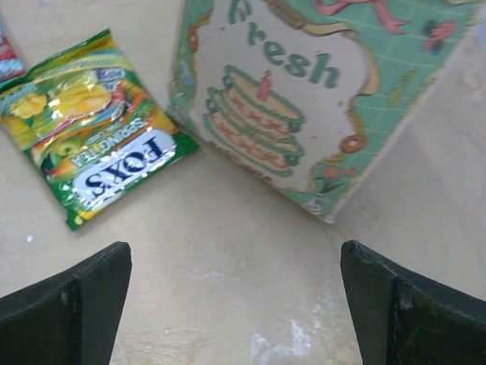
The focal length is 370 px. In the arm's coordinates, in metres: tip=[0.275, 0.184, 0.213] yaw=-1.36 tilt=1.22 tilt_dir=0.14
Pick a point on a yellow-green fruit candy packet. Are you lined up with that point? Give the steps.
Yellow-green fruit candy packet: at (81, 114)
Where the gripper would land if it went straight down: (192, 295)
Offset right in the image ~ -0.109 m
Offset up in the image ~ 0.155 m
Image right, in the arm's axes = (cos(yaw), sin(yaw)) = (cos(-1.36), sin(-1.36)) = (0.209, -0.978)
Image up, in the arm's axes = (-sin(yaw), cos(yaw)) = (0.978, 0.209)
Move = offset right * image right + offset up * image up = -0.109 * (0.209, -0.978) + 0.155 * (0.978, 0.209) = (0.129, 0.139) m
Target = tip + move = (0.275, 0.184) + (0.129, 0.139) = (0.404, 0.323) m
Length of the move = sqrt(0.129**2 + 0.139**2) = 0.190 m
Lined up (within 0.02 m)? 0.190 >= 0.02, so no
